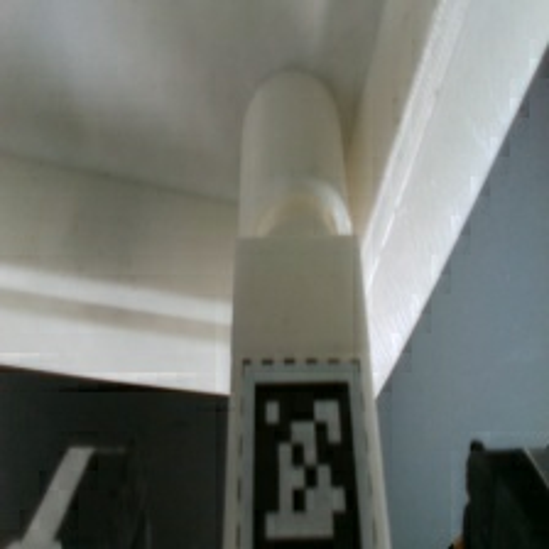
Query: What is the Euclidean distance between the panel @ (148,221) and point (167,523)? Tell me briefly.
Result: Just about 19.9cm.
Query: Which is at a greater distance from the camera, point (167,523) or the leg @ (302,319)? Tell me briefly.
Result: That's point (167,523).
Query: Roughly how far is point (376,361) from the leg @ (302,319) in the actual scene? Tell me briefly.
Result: Roughly 6.5cm.
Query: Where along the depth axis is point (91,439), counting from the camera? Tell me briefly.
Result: 22.8cm or so.
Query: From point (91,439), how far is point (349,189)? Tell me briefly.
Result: Straight line: 18.2cm.
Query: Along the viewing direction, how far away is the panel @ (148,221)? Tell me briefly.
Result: About 12.7cm from the camera.
